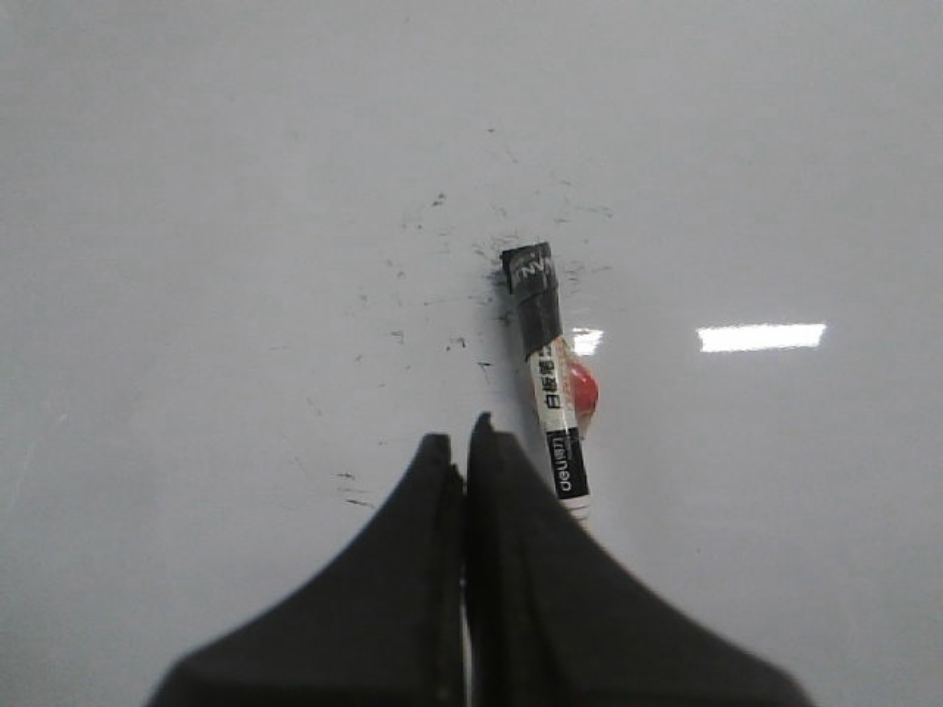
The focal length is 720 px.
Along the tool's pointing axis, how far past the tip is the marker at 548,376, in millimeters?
177 mm
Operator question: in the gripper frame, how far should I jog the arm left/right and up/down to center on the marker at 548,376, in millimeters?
35 mm right, 54 mm down
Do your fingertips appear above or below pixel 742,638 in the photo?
above
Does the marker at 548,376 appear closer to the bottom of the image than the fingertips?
no
